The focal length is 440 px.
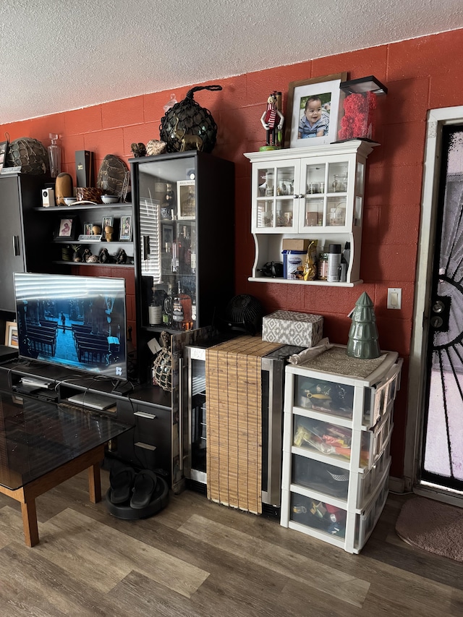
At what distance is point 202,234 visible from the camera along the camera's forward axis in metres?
2.49

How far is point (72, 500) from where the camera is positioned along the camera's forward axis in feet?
7.77

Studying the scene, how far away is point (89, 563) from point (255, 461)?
0.85 metres

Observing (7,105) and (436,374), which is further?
(7,105)

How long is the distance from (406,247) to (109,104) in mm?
2310

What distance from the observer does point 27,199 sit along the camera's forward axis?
3232mm

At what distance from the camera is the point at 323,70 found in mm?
2377

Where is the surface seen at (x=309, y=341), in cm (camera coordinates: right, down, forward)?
(41, 17, 230)

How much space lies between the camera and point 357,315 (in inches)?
86.0

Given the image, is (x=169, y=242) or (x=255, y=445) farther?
(x=169, y=242)

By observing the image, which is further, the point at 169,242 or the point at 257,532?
the point at 169,242

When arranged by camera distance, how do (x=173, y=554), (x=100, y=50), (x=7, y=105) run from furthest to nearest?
(x=7, y=105) > (x=100, y=50) > (x=173, y=554)

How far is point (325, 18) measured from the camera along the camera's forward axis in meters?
1.94

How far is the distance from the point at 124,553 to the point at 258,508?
665 millimetres

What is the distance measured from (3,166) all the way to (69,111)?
0.65 m

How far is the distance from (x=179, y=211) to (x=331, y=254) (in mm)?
915

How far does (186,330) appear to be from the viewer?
2.54 meters

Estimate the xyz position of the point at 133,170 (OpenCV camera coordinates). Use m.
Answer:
(-0.59, -0.83, 2.67)

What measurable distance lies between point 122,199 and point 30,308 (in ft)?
3.37

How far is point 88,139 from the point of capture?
3344 mm

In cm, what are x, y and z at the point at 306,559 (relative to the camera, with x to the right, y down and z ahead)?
(33, 110, 194)

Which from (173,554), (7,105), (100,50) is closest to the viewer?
(173,554)

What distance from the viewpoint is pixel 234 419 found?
86.7 inches
